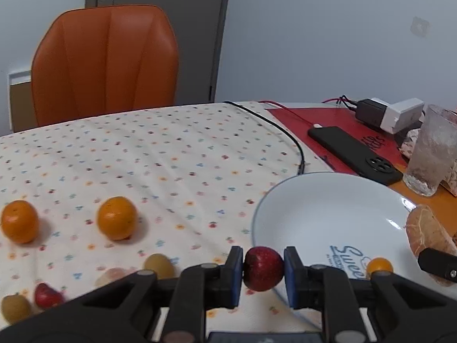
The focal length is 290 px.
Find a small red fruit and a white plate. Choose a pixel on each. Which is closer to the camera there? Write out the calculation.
Small red fruit: pixel (264, 268), depth ≈ 14.1 cm
White plate: pixel (308, 205), depth ≈ 30.4 cm
Comparison: 14.1 < 30.4
Closer to the camera: small red fruit
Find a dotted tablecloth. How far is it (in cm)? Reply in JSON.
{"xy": [131, 158], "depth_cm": 34.7}
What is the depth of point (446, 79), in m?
0.646
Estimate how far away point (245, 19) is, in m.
1.473
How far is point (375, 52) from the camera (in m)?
0.836
